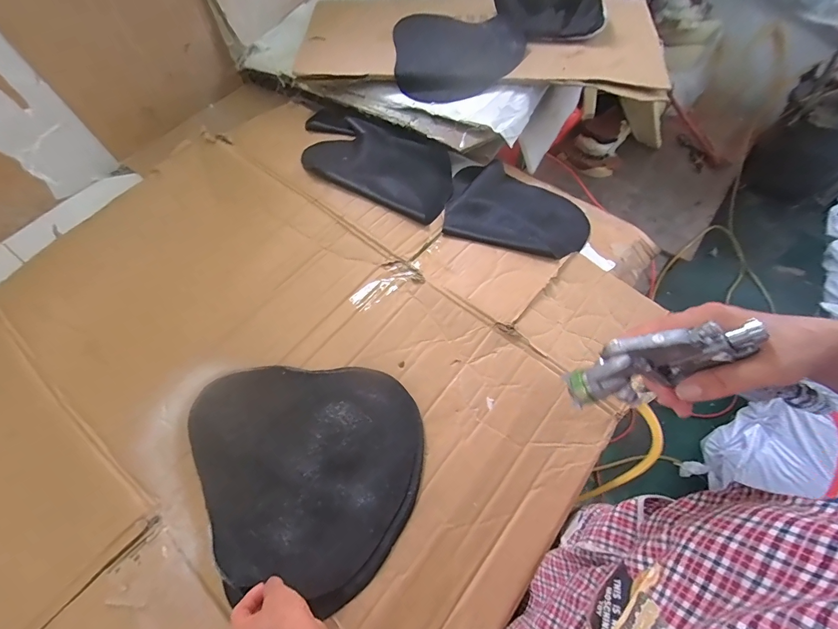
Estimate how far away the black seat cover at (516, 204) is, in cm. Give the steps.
Endpoints: (450, 198), (590, 229)
Actual size ≈ 30.3 cm
Size in pixels = sqrt((590 - 450)^2 + (229 - 198)^2) = 143 px
Focal length ≈ 370 px
Depth = focal length * actual size / size in pixels = 370 * 30.3 / 143 = 78.4 cm
